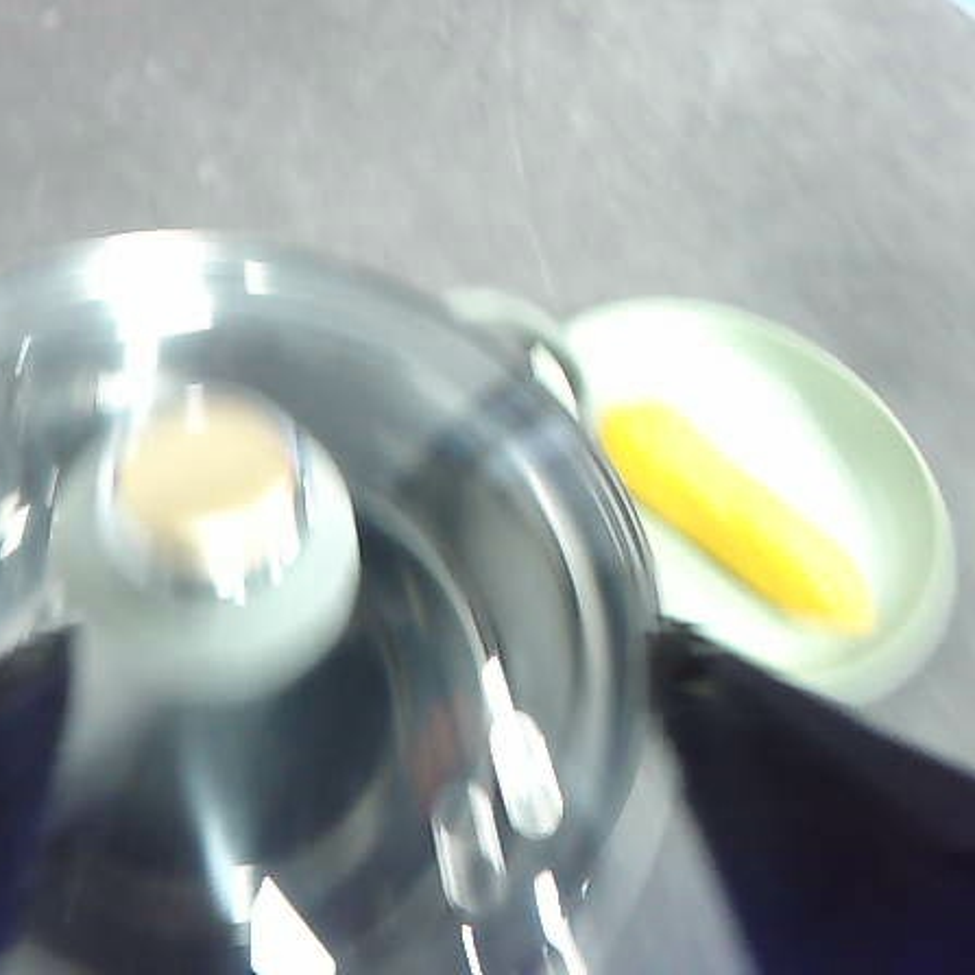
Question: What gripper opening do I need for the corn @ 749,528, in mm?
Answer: 37

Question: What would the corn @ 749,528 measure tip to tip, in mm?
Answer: 144

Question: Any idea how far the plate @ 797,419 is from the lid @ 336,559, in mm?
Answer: 338

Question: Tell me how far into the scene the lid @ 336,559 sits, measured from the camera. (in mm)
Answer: 228

